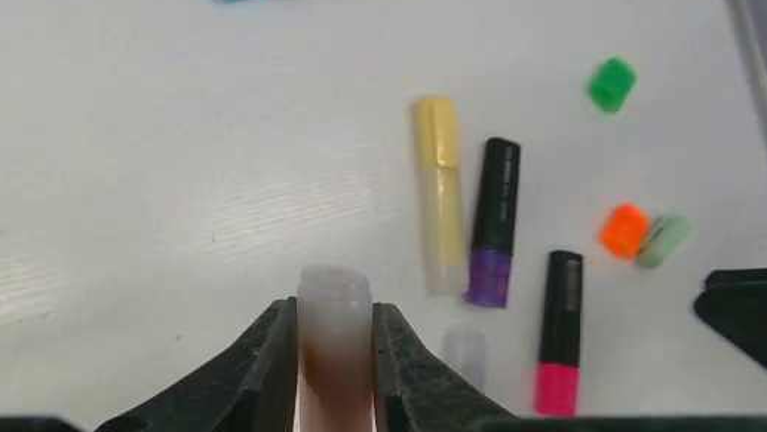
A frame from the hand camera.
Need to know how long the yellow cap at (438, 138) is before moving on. 42 mm.
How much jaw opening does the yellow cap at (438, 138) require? 24 mm.
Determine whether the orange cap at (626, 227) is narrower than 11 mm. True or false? False.
